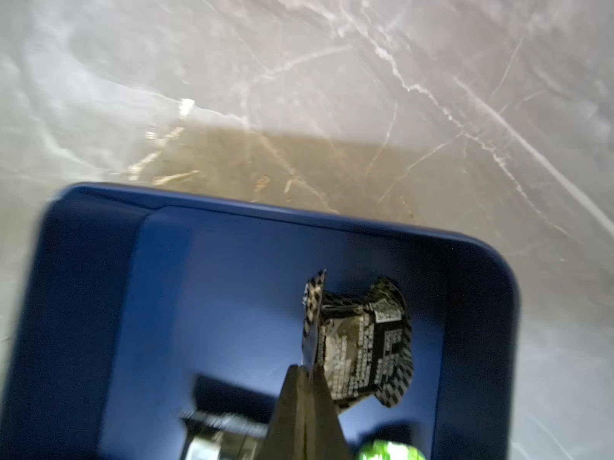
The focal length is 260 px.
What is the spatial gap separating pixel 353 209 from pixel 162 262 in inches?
4.72

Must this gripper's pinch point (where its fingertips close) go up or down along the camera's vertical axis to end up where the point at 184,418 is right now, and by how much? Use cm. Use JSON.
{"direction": "down", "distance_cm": 4.6}

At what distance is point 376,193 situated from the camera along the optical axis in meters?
0.153

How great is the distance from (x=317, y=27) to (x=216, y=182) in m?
0.113

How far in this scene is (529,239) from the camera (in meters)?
0.146

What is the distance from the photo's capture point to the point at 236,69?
0.548ft

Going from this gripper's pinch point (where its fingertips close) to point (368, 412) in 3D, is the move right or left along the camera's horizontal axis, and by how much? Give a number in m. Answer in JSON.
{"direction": "right", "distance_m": 0.035}

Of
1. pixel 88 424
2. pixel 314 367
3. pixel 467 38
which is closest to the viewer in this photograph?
pixel 314 367

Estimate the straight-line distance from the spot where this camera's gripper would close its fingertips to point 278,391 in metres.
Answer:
0.061

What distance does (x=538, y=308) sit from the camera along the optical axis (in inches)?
5.60

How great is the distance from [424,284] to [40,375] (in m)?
0.190

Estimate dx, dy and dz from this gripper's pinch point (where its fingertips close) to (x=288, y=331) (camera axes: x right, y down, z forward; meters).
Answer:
(-0.008, 0.003, 0.052)

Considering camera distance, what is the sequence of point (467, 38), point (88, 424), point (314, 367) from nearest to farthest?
1. point (314, 367)
2. point (88, 424)
3. point (467, 38)

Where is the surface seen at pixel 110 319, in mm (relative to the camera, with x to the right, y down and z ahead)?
(-115, 49, 147)

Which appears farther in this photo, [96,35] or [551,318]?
[96,35]

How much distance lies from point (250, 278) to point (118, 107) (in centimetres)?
14.1

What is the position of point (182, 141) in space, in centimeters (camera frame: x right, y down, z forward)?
(-8.0, -5.3, 16.5)

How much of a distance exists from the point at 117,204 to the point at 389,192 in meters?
0.152

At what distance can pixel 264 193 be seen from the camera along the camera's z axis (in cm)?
15.8

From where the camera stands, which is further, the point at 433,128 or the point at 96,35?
the point at 96,35

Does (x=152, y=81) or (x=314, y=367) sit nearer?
(x=314, y=367)

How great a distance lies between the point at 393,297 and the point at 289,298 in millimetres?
57

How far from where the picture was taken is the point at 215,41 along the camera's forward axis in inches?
6.69

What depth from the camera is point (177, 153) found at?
0.538ft

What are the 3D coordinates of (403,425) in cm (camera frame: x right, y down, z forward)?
(5.1, 9.7, 13.8)

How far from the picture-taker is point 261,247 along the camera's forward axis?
0.152m

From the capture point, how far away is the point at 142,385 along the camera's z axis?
150 mm
